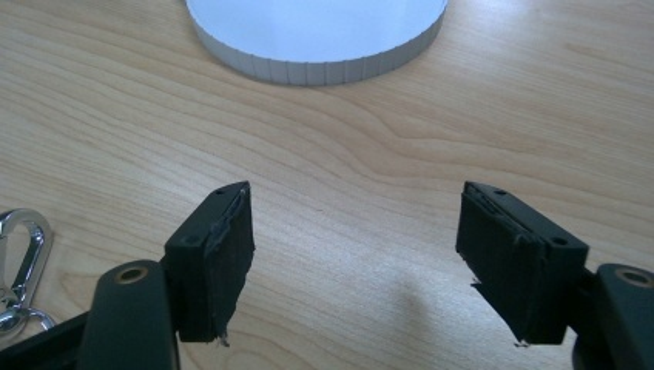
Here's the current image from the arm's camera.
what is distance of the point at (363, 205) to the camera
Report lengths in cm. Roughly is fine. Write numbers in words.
Fifteen centimetres
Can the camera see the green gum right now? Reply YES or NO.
NO
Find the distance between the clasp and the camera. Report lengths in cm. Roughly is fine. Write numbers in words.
Fourteen centimetres
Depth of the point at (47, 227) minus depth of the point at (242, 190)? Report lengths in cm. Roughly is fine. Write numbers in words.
Five centimetres
